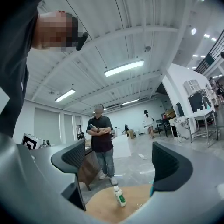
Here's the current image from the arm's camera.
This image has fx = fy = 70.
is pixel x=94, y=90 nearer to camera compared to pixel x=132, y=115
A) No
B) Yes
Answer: B
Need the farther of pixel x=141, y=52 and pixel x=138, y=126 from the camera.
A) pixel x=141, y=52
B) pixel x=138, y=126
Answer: B
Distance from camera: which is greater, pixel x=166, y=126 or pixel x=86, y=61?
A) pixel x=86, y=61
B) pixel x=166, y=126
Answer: B
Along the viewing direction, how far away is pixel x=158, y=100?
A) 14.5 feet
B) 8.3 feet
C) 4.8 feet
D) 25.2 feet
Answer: A
